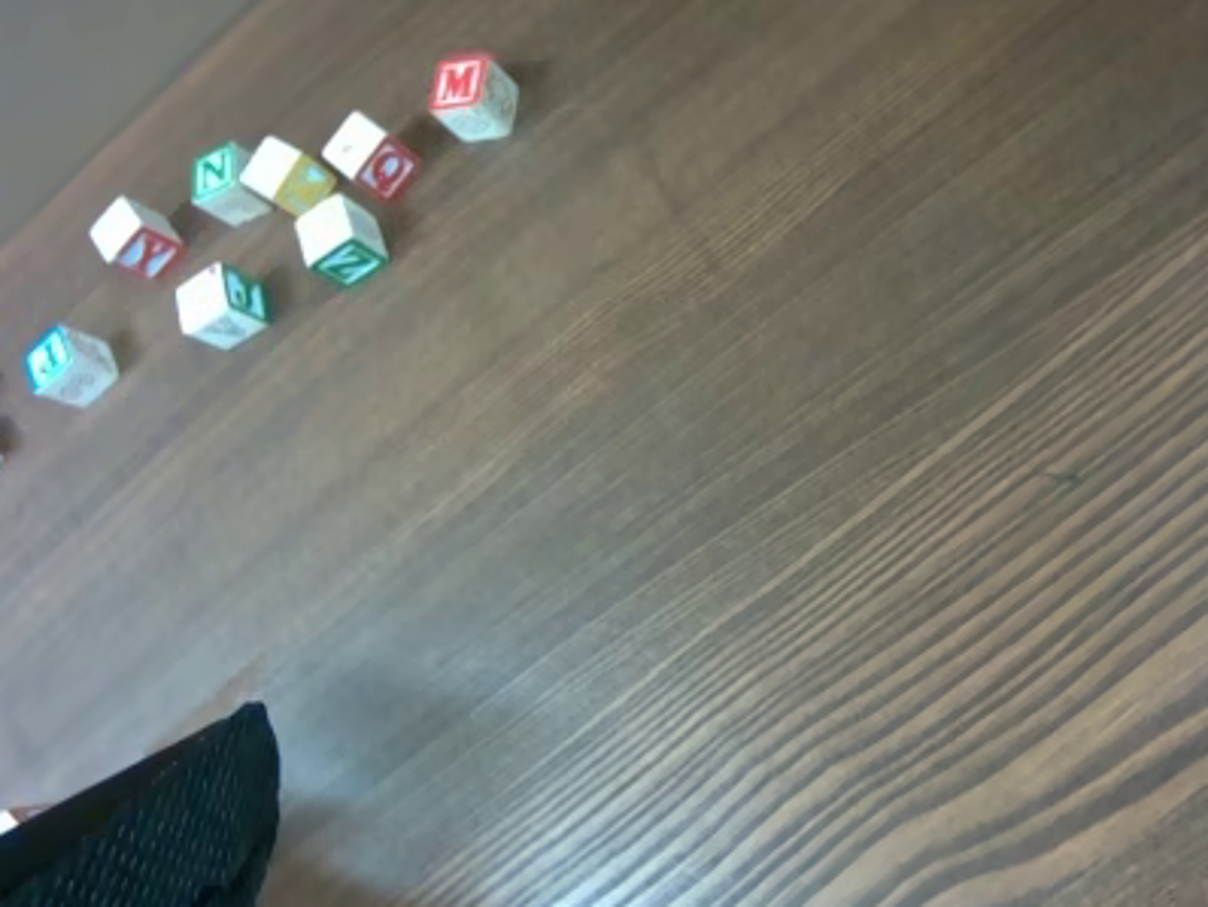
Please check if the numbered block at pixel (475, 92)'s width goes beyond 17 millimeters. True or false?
True
